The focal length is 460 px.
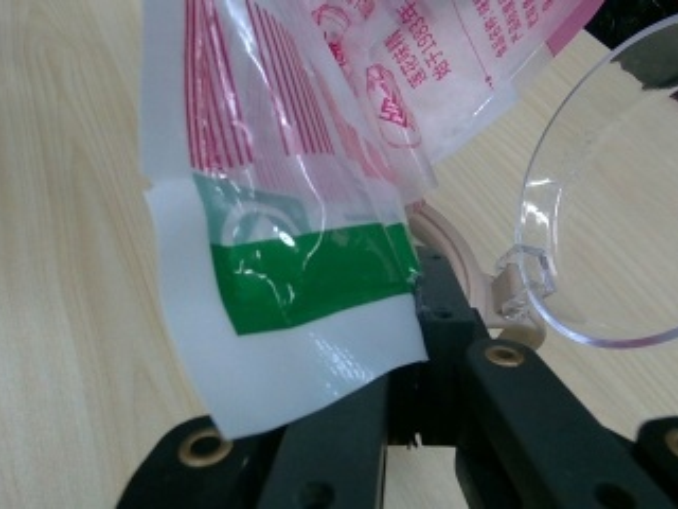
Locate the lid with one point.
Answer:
(655, 191)

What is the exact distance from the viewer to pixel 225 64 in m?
0.073

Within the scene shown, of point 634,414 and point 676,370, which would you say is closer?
point 634,414

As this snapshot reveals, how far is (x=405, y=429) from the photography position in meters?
0.080

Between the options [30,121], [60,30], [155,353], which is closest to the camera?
[155,353]

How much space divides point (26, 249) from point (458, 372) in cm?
23.8

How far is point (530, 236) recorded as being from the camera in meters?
0.142

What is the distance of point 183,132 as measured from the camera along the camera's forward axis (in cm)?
7.2

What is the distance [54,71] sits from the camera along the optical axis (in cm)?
31.6

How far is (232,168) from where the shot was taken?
72 mm

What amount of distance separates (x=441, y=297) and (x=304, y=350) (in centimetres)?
3.3

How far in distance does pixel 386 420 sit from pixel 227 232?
36mm

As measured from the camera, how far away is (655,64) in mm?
115

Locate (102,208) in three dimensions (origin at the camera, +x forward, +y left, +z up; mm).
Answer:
(256, 128, 25)

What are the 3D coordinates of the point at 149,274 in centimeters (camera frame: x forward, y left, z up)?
(23.7, 9.5, -1.0)

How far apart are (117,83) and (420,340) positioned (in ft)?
1.044

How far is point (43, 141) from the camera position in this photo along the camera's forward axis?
278 mm

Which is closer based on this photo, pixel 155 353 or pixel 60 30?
pixel 155 353
